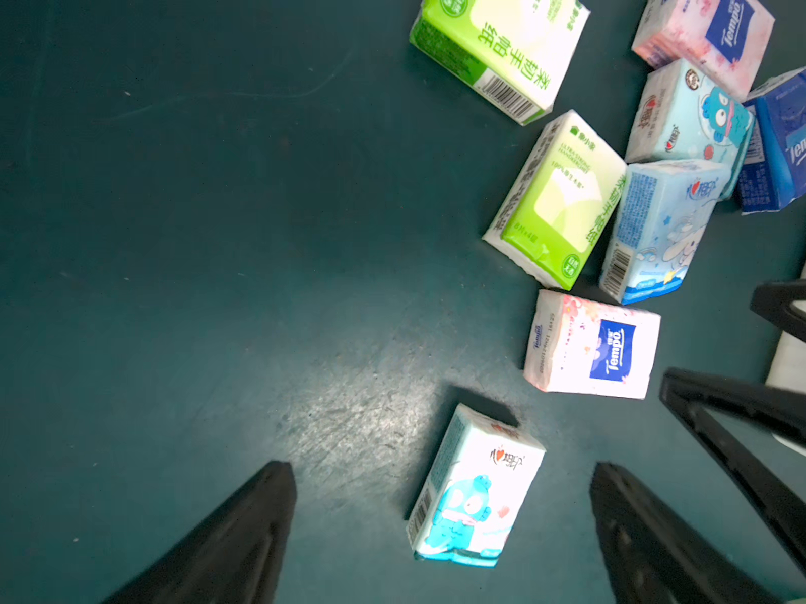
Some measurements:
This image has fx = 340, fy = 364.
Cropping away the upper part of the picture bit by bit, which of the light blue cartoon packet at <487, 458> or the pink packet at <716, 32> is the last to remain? the light blue cartoon packet
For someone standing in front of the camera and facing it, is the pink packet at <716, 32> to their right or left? left
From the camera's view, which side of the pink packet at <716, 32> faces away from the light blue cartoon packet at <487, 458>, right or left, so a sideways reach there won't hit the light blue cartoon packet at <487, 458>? right
